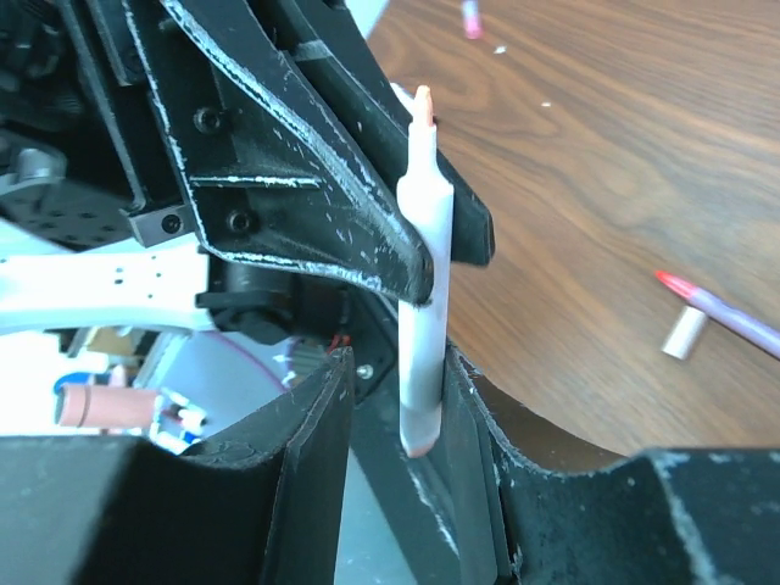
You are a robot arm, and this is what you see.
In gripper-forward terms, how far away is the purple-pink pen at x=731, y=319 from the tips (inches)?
3.1 in
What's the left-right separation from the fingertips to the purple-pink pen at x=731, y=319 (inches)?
7.3 in to the right
